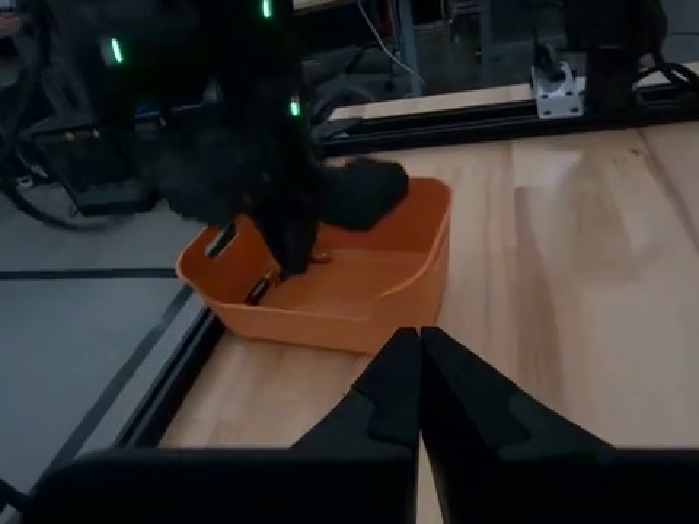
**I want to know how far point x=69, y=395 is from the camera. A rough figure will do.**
167 cm

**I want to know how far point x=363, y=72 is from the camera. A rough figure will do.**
358 cm

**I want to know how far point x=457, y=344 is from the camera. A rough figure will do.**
9 cm

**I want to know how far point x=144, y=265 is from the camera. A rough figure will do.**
225 cm

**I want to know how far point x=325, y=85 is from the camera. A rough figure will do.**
351 cm

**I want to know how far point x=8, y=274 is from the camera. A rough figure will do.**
252 cm

